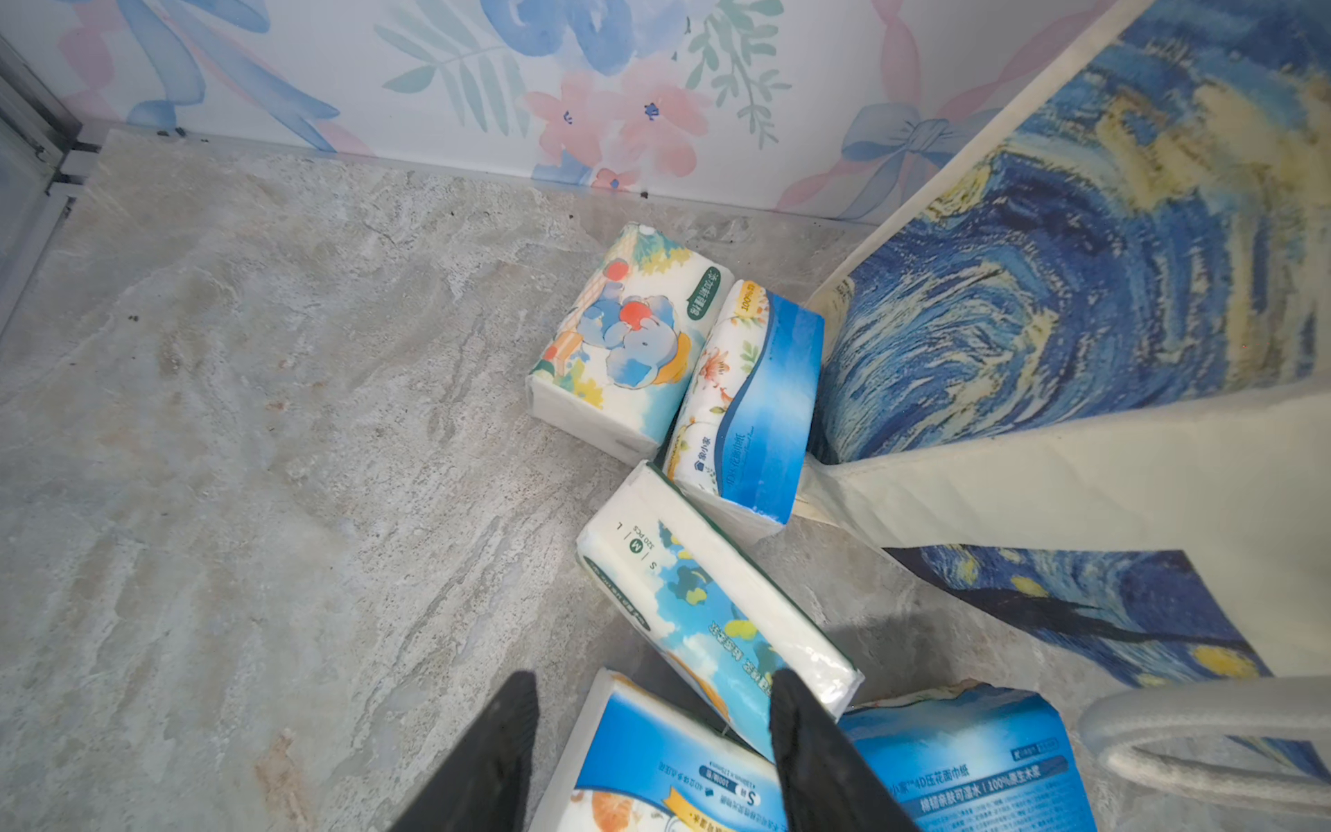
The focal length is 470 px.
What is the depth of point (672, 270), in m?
0.319
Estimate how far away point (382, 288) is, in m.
0.336
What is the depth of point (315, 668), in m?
0.255
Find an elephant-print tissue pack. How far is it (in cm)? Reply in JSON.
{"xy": [607, 383], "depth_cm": 28.2}
